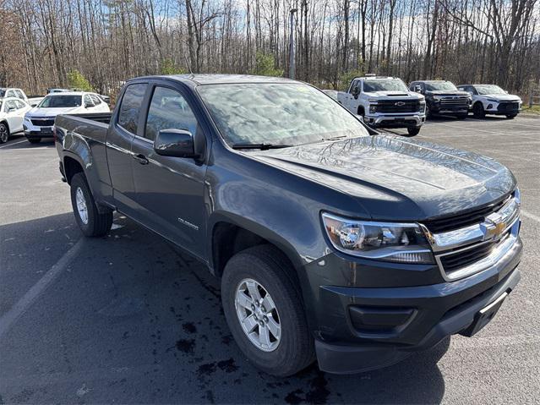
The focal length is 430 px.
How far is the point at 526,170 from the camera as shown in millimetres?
8818

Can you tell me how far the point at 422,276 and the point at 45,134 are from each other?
14.8m

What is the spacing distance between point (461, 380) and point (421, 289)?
3.32ft

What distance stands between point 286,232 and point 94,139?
322 cm

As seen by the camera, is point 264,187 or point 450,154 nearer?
point 264,187

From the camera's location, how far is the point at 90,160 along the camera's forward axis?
16.0 ft

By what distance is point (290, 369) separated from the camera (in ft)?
8.45

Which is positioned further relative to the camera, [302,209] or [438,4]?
[438,4]

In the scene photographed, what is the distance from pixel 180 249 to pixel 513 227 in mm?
2485

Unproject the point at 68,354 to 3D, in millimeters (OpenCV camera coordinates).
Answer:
(-1417, 1071, 3026)

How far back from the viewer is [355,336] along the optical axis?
86.4 inches

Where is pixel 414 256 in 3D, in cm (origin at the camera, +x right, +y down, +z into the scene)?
(72, 27, 213)

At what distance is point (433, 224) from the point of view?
2.19 m

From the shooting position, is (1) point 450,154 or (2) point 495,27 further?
(2) point 495,27

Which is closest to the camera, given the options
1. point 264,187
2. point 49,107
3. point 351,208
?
point 351,208

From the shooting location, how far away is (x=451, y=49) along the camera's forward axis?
40705 mm

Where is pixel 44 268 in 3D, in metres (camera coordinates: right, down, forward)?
(-2.36, 0.69, 4.50)

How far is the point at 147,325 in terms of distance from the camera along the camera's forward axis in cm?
339

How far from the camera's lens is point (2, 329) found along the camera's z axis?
339 centimetres

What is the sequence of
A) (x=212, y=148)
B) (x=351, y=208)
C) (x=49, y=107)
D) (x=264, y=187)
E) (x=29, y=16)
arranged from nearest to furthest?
(x=351, y=208) → (x=264, y=187) → (x=212, y=148) → (x=49, y=107) → (x=29, y=16)

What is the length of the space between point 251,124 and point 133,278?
202 cm

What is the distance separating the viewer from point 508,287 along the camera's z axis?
8.51 ft

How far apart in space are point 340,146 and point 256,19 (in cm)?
4475
